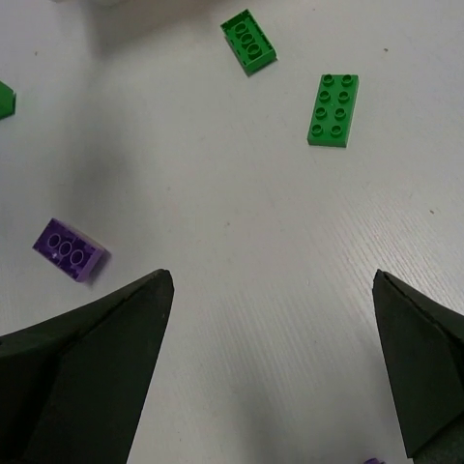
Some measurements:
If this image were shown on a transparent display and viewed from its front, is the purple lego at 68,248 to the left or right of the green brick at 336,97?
left
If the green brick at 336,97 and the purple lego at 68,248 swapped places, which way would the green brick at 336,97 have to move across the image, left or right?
left
